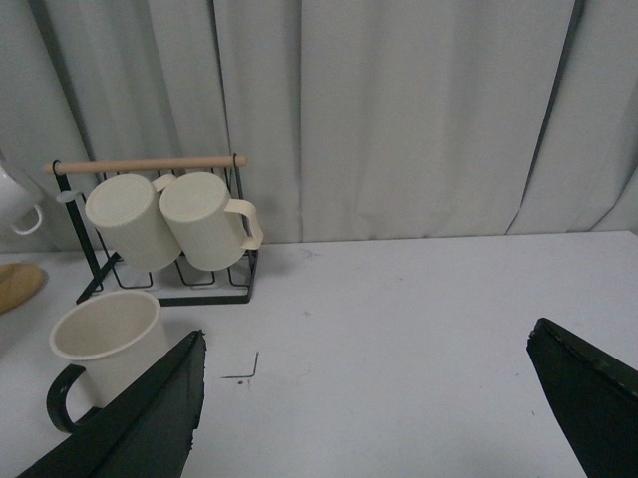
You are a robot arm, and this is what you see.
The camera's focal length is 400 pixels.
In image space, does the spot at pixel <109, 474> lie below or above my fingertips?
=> below
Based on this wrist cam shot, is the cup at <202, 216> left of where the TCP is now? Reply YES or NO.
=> YES
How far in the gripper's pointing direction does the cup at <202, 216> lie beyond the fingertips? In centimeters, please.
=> about 29.8 centimeters
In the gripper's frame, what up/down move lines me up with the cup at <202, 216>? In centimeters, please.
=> down 11.4 centimeters
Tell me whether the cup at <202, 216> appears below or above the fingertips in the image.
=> above
